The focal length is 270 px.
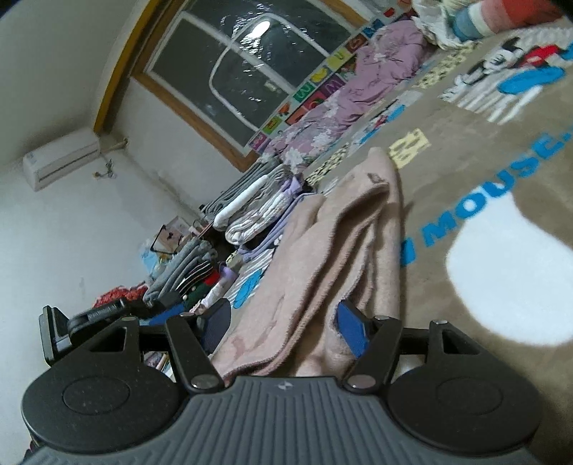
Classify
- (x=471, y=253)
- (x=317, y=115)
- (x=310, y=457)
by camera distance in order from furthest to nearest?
(x=317, y=115) → (x=471, y=253) → (x=310, y=457)

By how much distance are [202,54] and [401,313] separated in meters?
2.28

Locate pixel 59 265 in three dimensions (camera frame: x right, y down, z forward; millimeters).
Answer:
(-1600, 171, 1408)

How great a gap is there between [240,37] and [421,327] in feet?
6.96

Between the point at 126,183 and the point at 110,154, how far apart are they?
43.2 centimetres

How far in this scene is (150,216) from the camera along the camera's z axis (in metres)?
2.18

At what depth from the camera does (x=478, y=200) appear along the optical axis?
6.42 inches

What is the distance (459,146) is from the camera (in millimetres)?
241

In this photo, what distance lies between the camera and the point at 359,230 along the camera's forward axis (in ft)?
0.66

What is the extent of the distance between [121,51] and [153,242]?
5.695 ft

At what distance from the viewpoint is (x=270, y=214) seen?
683 millimetres

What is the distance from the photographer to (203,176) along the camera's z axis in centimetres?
229.2

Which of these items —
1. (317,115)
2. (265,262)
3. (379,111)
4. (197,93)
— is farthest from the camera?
(197,93)

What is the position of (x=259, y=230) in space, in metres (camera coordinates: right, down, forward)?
(-0.062, -0.029, 0.704)

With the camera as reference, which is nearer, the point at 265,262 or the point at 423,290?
the point at 423,290

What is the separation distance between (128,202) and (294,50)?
1.86m

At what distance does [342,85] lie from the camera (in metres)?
1.53

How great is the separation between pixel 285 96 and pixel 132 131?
1.62 m

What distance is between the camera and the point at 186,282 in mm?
663

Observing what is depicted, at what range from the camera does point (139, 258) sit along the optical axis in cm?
189.7

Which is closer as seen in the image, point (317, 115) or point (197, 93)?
point (317, 115)

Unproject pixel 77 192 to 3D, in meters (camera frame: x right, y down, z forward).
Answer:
(-1.770, -0.425, 1.768)

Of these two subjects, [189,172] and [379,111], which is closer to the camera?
[379,111]
